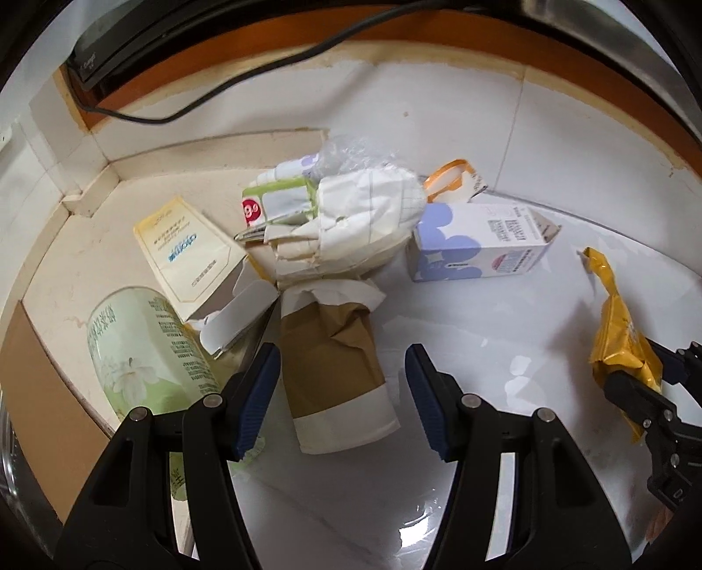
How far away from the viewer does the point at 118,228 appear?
0.264m

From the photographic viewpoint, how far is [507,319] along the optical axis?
0.168m

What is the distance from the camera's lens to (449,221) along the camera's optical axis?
148mm

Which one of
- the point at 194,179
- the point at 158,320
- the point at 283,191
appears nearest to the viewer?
the point at 158,320

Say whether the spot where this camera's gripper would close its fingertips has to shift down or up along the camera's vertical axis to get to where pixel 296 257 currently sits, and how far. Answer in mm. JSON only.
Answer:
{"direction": "up", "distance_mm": 47}

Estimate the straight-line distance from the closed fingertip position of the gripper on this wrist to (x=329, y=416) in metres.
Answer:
0.034

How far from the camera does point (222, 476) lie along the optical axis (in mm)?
46

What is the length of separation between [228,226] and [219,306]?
12.7 centimetres

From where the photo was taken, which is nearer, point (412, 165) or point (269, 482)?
point (269, 482)

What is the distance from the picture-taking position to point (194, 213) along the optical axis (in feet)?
0.558

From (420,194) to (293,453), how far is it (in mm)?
159

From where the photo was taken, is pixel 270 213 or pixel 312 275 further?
pixel 270 213

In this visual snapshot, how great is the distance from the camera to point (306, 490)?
0.119 meters

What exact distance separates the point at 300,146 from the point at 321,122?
3.9 centimetres

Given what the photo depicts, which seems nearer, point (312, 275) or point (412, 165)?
point (312, 275)

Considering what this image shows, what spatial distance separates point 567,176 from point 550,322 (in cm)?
13.0

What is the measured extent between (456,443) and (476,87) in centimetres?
21.9

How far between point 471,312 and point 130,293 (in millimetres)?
213

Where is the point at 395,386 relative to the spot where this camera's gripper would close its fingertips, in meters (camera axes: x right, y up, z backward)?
(0.030, -0.028, -0.019)

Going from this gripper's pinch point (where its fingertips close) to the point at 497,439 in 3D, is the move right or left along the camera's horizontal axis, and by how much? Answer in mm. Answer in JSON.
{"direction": "right", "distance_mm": 42}

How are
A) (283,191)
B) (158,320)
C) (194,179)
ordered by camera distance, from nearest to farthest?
1. (158,320)
2. (283,191)
3. (194,179)

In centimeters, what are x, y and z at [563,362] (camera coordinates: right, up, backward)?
(16.3, -6.1, -14.6)

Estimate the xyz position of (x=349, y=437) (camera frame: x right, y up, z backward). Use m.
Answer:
(0.002, -0.074, -0.111)

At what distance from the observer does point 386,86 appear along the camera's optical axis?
6.78 inches

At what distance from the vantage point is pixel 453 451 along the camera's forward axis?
0.061 m

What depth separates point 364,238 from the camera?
136mm

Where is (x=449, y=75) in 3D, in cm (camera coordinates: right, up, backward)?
(7.7, 15.2, -14.7)
